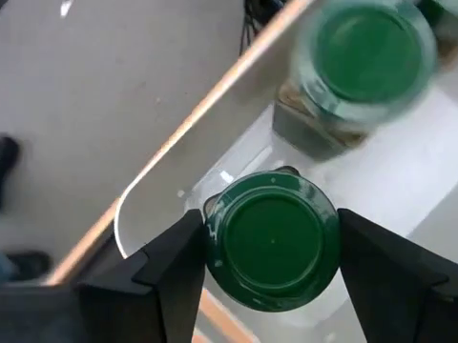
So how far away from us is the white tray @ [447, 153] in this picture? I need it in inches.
7.6
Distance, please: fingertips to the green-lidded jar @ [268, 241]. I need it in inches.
0.7
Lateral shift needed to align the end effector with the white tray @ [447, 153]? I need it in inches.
4.8 to the right
